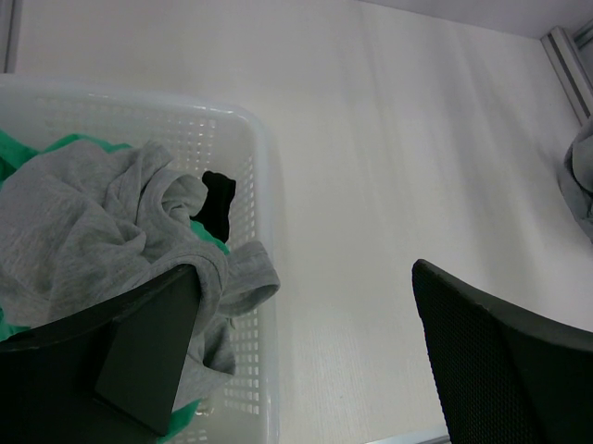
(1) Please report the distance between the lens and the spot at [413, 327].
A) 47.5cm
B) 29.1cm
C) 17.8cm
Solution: A
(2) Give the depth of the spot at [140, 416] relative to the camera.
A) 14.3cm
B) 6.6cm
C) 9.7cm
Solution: C
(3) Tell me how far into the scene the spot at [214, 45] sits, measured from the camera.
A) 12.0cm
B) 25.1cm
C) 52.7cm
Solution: C
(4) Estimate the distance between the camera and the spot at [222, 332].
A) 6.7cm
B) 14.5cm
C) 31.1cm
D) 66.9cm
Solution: C
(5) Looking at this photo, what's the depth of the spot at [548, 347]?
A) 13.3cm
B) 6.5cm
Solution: B
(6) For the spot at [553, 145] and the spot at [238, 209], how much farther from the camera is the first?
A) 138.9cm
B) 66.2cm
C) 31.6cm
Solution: C
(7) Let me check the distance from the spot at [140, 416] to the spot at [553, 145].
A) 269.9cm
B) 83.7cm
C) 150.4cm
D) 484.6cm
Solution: B
